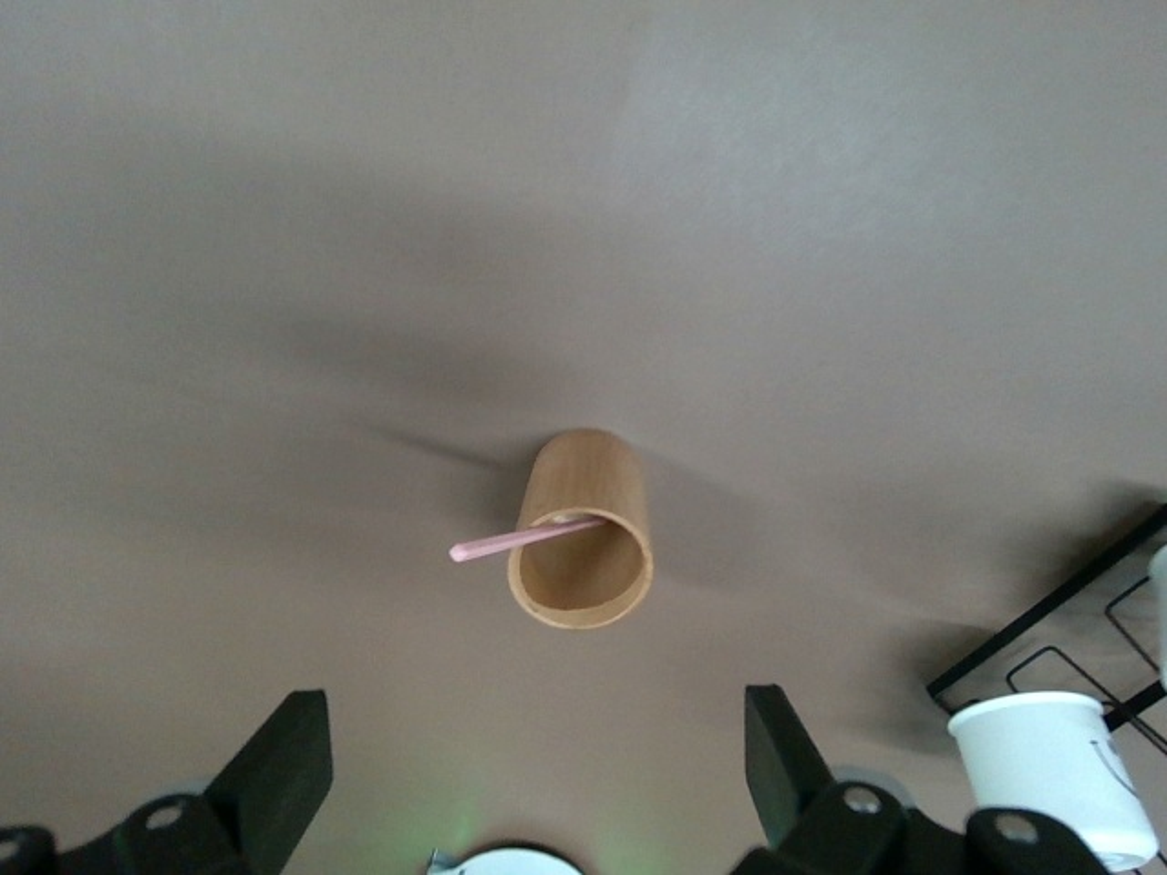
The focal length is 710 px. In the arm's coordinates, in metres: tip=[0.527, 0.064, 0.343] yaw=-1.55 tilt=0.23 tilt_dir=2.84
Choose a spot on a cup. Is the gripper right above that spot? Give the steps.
Cup: pixel (580, 578)
Going straight down, the gripper lands at: (601, 367)
Gap right in the picture: about -0.011 m
Gap up in the picture: about -0.120 m
Picture right, in the arm's axes = (cos(yaw), sin(yaw)) = (cos(-1.55), sin(-1.55)) = (0.021, -1.000)
Picture up, in the arm's axes = (-sin(yaw), cos(yaw)) = (1.000, 0.021)
Move = gap right * picture right + gap up * picture up = -0.011 * (0.021, -1.000) + (-0.120) * (1.000, 0.021) = (-0.120, 0.008) m
Goal = tip + move = (0.527, 0.064) + (-0.120, 0.008) = (0.407, 0.072) m
Distance to move = sqrt((-0.120)^2 + 0.008^2) = 0.120 m
Lined up (within 0.02 m)? 0.120 >= 0.02, so no
